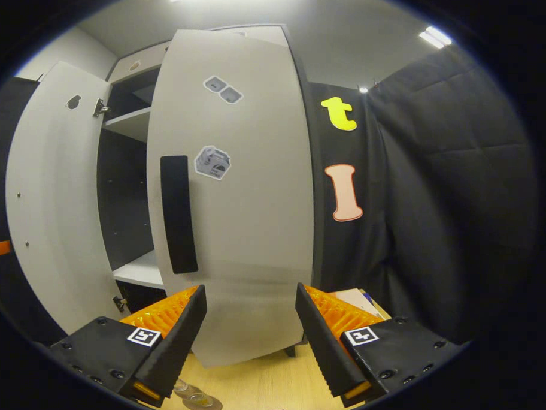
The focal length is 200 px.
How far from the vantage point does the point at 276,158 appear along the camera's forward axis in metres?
0.305

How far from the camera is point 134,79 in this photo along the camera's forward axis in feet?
1.044

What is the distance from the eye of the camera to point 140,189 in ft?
1.783

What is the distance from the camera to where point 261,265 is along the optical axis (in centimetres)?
31.7

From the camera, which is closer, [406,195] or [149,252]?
[149,252]

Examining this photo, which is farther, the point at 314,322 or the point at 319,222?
the point at 319,222

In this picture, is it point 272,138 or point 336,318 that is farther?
point 272,138

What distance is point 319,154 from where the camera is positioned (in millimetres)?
319

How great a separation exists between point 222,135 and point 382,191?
981 millimetres

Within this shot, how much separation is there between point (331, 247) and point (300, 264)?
26.31 inches

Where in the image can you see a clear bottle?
(184, 386)

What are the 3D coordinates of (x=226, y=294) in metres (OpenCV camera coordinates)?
(-0.082, 0.187, 0.310)

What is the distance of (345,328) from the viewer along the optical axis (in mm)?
82

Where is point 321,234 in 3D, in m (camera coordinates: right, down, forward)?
(0.089, 0.059, 0.334)

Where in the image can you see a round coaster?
[203,403]

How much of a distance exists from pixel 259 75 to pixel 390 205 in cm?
95.0

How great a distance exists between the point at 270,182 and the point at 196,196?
0.122 metres

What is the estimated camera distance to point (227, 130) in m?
0.285

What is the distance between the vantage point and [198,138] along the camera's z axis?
276 mm
